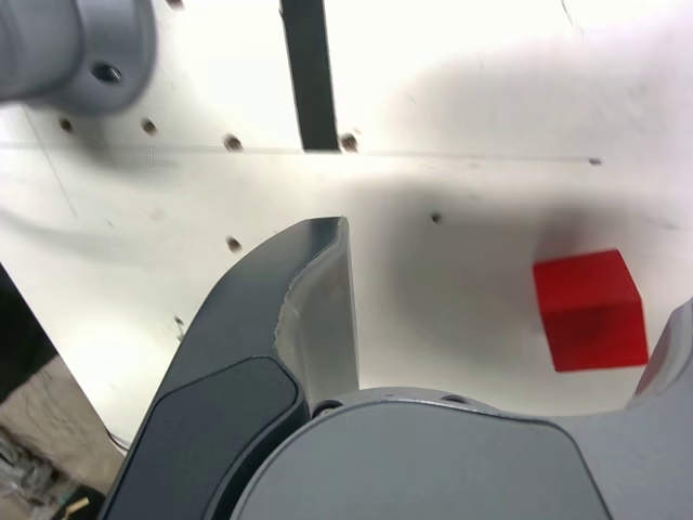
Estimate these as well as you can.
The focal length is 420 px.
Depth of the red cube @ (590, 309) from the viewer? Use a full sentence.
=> The scene depth at the red cube @ (590, 309) is 18.0 centimeters.
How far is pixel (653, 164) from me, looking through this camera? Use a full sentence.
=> Judging by eye, pixel (653, 164) is 17.8 centimeters from the camera.
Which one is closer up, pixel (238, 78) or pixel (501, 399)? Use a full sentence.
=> Of the two, pixel (238, 78) and pixel (501, 399), the one nearest the camera is pixel (238, 78).
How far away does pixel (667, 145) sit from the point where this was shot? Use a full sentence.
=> Along the camera's viewing axis, pixel (667, 145) is 17.3 centimeters out.
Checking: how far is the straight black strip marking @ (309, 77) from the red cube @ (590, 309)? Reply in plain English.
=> Straight-line distance, the straight black strip marking @ (309, 77) to the red cube @ (590, 309): 16.3 centimeters.
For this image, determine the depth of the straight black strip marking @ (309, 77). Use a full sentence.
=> The distance from the camera to the straight black strip marking @ (309, 77) is 19.6 centimeters.
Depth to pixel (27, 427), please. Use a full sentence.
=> Pixel (27, 427) has a depth from the camera of 236.5 centimeters.
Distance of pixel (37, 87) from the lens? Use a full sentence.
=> From the viewpoint of this photo, pixel (37, 87) is 19.0 centimeters away.
